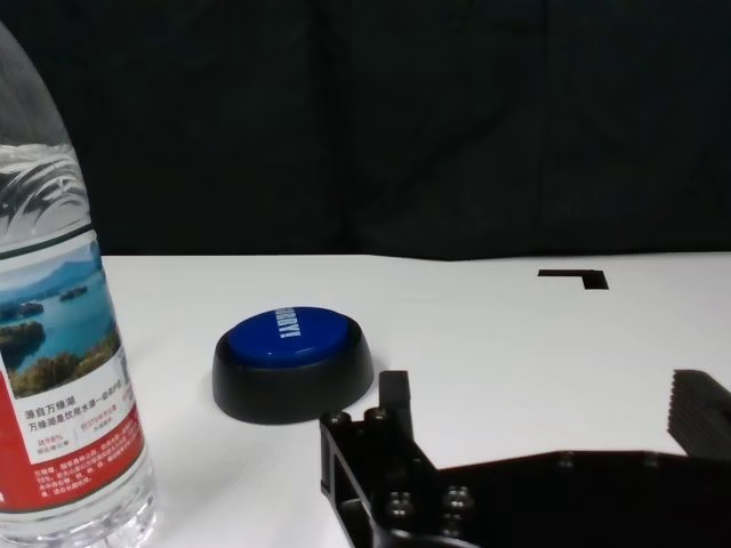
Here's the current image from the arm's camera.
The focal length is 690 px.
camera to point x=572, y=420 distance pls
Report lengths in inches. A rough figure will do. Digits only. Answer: 13
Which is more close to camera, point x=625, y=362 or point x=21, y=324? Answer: point x=21, y=324
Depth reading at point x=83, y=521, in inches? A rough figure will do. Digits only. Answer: 9
